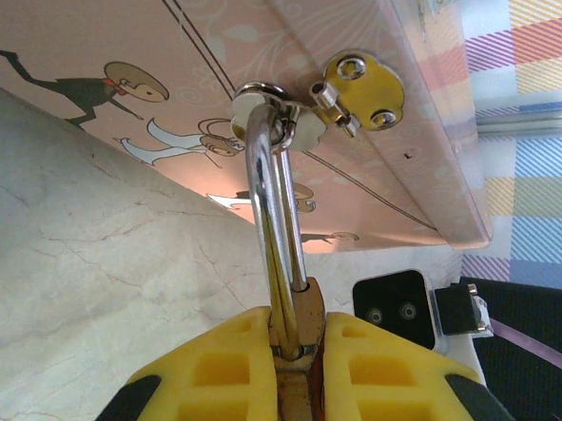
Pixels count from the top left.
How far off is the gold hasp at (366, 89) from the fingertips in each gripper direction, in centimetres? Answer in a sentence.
The move that takes the tool tip to the gold hasp at (366, 89), in its own frame, is 1.1 cm to the right, 6.0 cm up and 0.1 cm back.
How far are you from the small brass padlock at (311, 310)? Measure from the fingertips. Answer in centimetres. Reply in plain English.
Distance from the fingertips to the small brass padlock at (311, 310): 2.0 cm.
